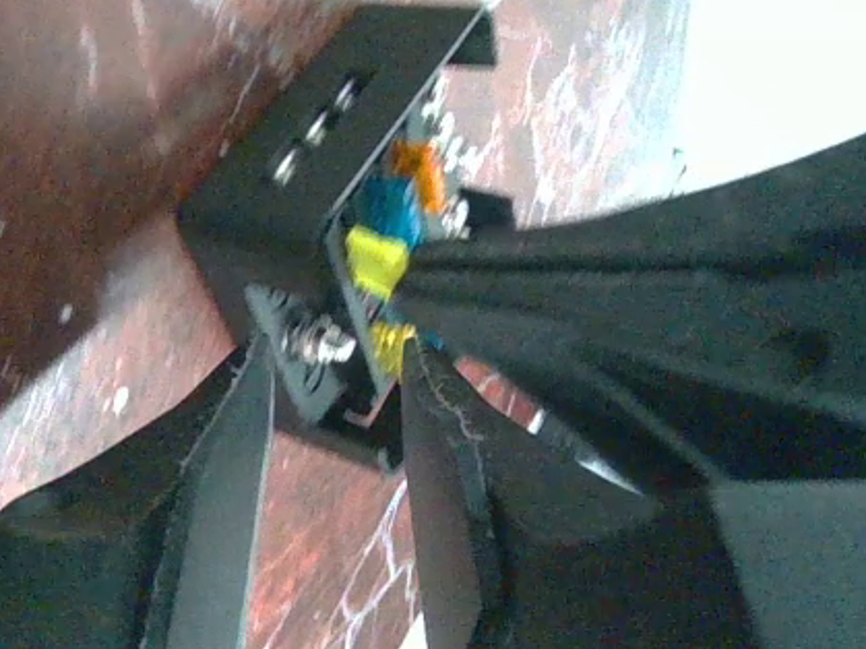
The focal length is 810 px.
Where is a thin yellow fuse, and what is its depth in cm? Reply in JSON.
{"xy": [375, 257], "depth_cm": 16.4}
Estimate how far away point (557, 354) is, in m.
0.145
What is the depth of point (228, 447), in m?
0.092
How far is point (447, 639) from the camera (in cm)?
7.9
